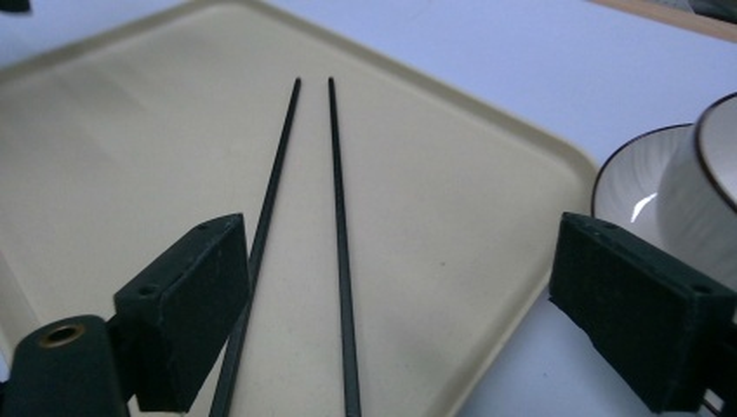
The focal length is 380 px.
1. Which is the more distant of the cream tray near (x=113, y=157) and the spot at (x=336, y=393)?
the cream tray near (x=113, y=157)
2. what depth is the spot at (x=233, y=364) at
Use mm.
approximately 152 millimetres
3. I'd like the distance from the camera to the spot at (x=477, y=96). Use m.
approximately 0.267 metres
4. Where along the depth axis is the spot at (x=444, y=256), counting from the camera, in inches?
approximately 7.2 inches
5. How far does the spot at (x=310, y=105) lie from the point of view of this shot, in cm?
approximately 26.2 centimetres
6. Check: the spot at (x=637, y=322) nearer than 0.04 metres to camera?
no
